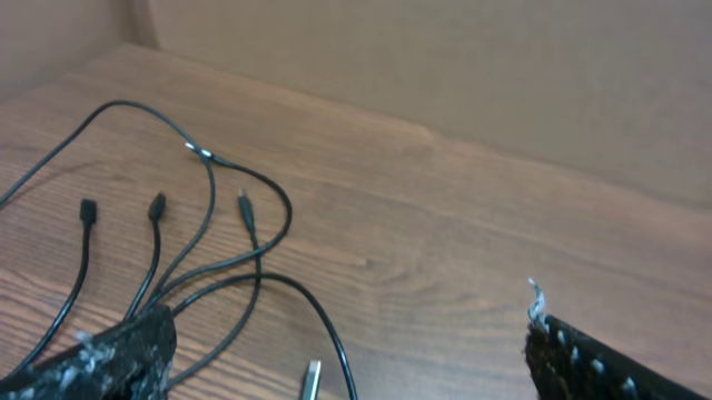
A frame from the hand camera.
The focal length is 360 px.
> Do you know how far the fingertips are from the dark plug located at (157, 209)? [inches]
12.0
> Along the line the hand is pointing, how far ahead of the fingertips does the black plug located at (87, 210) lie? [inches]
8.6
> Is the black plug located at (87, 210) found on the right side of the jaws from the camera's view? True or false?
false
